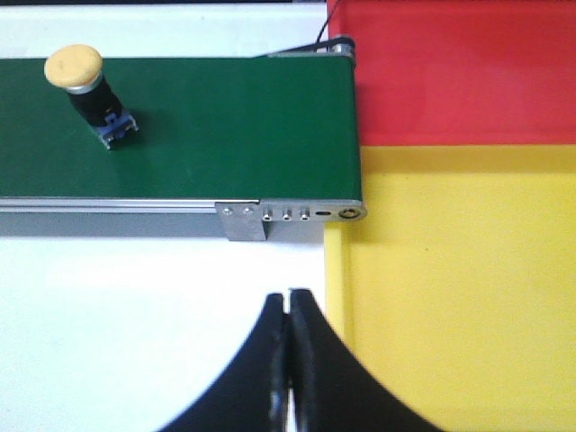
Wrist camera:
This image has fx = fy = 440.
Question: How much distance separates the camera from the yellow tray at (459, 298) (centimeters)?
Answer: Roughly 35.8 cm.

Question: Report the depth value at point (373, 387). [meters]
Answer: Its depth is about 0.071 m.

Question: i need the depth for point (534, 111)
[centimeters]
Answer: 44.3 cm from the camera.

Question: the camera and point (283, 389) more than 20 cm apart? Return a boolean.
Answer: False

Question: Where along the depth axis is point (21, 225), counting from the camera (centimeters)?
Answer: That's 40.7 cm.

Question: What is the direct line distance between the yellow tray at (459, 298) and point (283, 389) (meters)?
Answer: Around 0.318 m.

